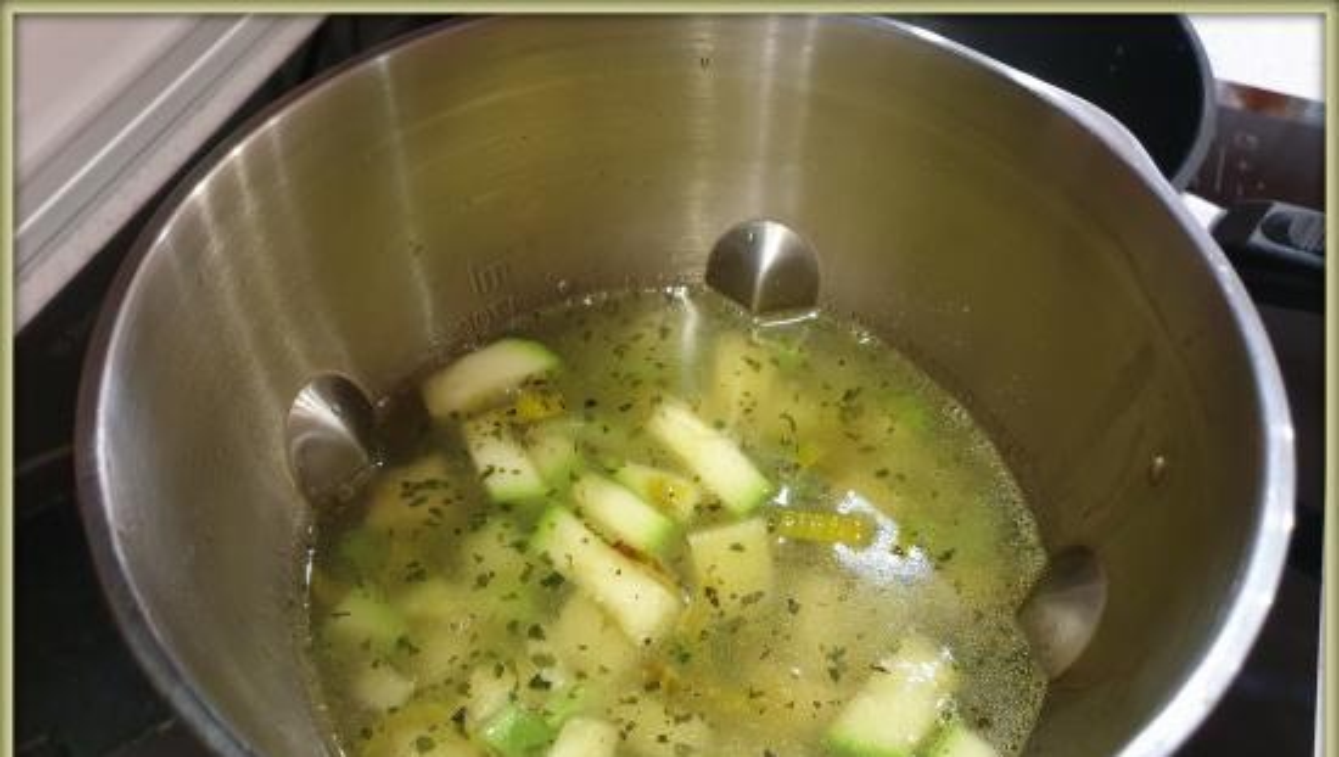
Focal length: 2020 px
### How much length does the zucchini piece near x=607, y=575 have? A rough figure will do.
Approx. 36 mm

